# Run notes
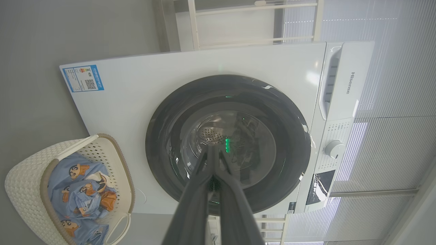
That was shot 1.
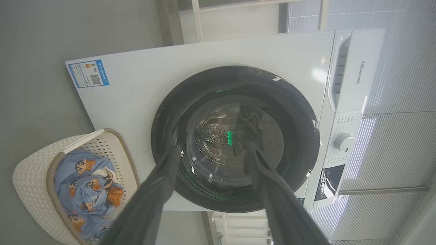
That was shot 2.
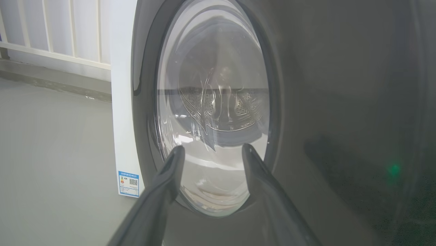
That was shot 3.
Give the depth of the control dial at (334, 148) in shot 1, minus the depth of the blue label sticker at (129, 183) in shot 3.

-8.4 centimeters

